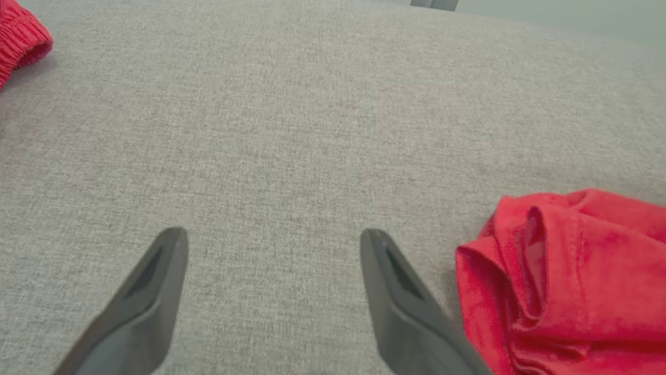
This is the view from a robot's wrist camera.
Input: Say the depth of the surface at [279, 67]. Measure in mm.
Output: 267
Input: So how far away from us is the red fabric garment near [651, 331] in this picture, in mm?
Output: 145
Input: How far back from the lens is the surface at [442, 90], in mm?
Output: 275
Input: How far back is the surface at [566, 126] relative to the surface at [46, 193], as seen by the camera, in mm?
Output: 101
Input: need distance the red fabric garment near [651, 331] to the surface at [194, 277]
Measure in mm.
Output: 148
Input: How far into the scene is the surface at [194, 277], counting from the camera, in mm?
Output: 153
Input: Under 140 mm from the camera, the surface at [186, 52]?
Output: nope
